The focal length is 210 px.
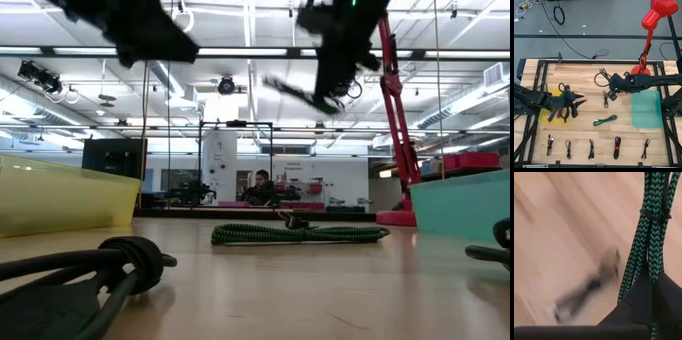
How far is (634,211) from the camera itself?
325 mm

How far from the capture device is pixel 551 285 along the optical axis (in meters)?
0.302

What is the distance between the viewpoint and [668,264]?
30.2cm

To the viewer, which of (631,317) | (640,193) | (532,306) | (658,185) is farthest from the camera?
(640,193)

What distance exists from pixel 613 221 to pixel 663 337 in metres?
0.259

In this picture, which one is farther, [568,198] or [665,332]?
[568,198]

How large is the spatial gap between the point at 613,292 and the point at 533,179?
0.220 metres

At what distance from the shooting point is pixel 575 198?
333mm

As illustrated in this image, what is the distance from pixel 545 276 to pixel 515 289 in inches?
1.70

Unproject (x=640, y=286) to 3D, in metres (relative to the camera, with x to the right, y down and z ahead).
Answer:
(0.018, 0.013, 0.086)

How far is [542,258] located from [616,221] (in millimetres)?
123

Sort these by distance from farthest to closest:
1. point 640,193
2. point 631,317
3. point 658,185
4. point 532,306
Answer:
point 640,193 > point 532,306 > point 658,185 > point 631,317

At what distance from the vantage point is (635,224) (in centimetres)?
31.9

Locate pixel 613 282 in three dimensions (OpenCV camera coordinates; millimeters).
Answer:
(24, 37, 299)

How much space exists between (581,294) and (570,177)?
188 millimetres

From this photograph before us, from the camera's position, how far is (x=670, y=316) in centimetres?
6.7

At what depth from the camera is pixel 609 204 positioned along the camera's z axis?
0.328 m

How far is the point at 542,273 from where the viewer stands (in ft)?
1.007

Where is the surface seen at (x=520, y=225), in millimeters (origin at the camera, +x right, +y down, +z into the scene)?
(-113, -46, 326)

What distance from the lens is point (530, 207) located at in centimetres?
33.2

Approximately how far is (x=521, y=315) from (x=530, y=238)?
0.107 metres

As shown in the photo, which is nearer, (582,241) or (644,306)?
(644,306)

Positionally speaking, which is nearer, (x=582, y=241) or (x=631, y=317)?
(x=631, y=317)
